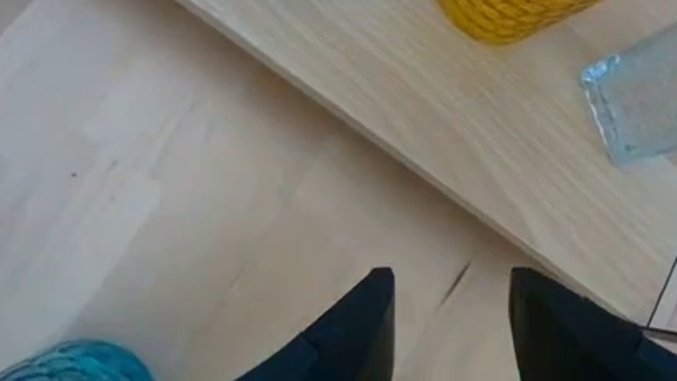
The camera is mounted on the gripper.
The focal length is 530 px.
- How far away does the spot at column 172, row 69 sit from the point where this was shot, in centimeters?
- 25.7cm
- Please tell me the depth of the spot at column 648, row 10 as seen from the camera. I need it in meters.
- 0.273m
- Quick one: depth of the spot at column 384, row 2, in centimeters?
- 23.9cm
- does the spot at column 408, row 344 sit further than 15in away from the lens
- Nope
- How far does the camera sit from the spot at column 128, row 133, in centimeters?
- 25.0cm
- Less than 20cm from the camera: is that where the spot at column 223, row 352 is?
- Nope
